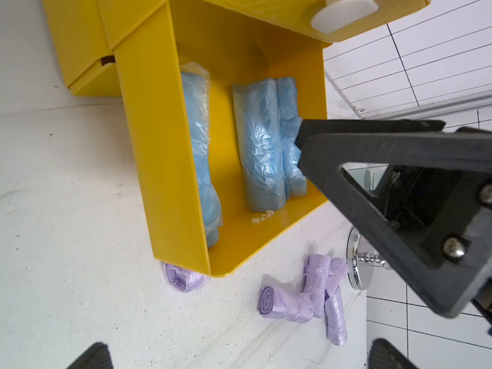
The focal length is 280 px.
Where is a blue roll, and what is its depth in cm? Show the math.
Pixel: (256, 113)
Opposite edges: (239, 148), (282, 143)
Span in the image = √((282 - 239)² + (148 - 143)²) = 43 px
Physical span ≈ 3.9 cm
Distance from the camera = focal length · physical span / span in the image = 280 · 3.9 / 43 = 25.4 cm
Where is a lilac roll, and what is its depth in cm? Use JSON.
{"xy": [278, 305], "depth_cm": 38.0}
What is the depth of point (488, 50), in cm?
54.4
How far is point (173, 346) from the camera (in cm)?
28.5
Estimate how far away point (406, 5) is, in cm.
19.3
